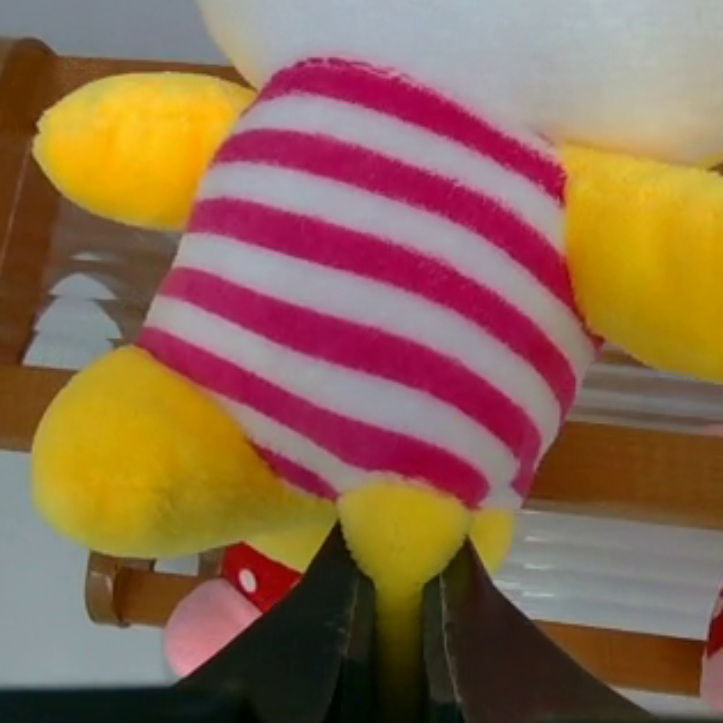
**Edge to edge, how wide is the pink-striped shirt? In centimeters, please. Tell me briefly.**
That'd be about 6.1 cm.

